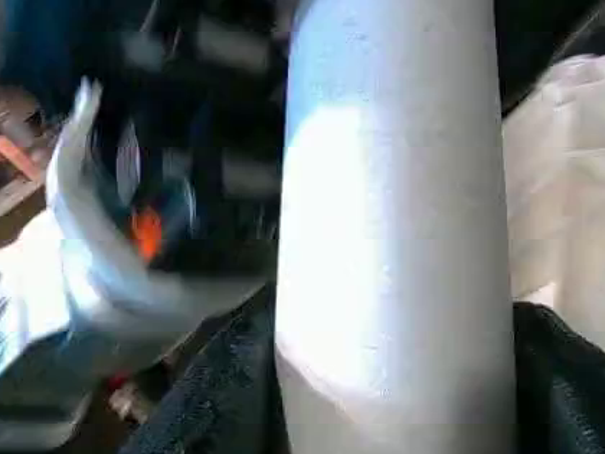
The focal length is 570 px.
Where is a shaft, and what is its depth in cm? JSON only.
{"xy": [395, 271], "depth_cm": 8.1}
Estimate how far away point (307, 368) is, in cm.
8.2
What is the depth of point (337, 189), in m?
0.09
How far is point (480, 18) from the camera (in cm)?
9.7
